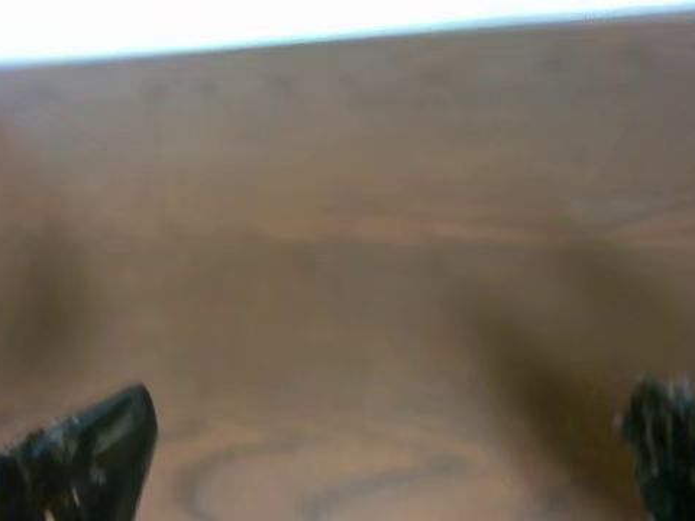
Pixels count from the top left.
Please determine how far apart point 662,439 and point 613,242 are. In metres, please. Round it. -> 0.34m
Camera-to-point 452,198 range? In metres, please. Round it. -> 0.43m
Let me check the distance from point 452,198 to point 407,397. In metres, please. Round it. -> 0.19m
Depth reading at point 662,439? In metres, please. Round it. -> 0.07m
